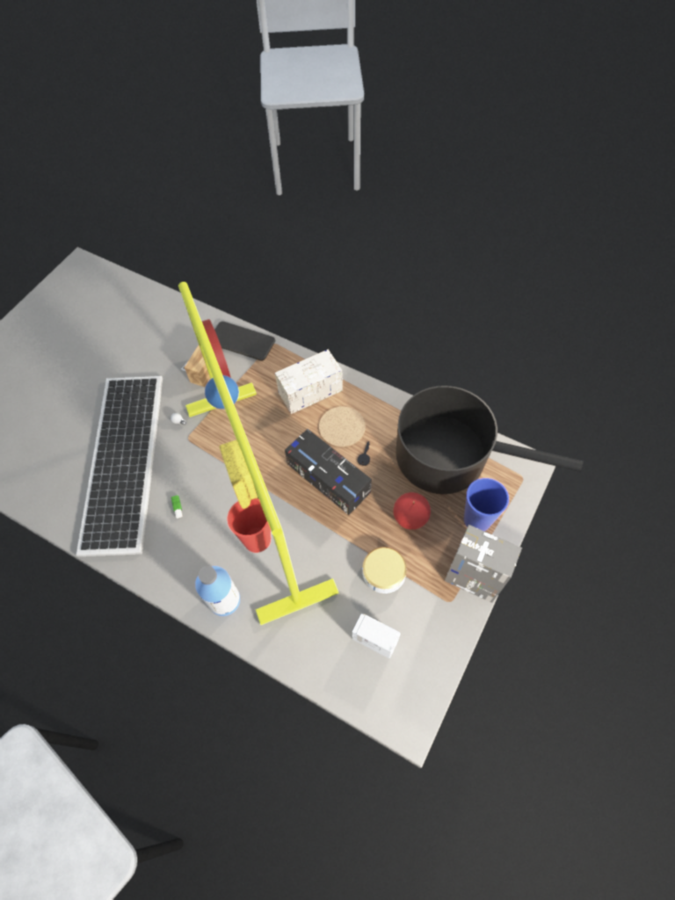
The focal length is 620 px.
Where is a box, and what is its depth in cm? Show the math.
Position in the image: (328, 471)
Edges: (293, 442), (363, 499)
Span in pixels = √((363 - 293)² + (499 - 442)²) = 90 px
Real span ≈ 18.8 cm
Depth = focal length · real span / span in pixels = 620 · 18.8 / 90 = 129.5 cm
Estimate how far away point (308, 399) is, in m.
1.396
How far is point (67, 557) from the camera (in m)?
2.144
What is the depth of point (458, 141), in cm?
318.8
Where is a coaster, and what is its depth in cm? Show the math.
Position in the image: (342, 426)
Edges: (319, 427), (365, 427)
Span in pixels = 365 - 319 = 46 px
Real span ≈ 10.2 cm
Depth = focal length · real span / span in pixels = 620 · 10.2 / 46 = 137.5 cm
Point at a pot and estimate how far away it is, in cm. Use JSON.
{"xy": [454, 440], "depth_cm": 136.2}
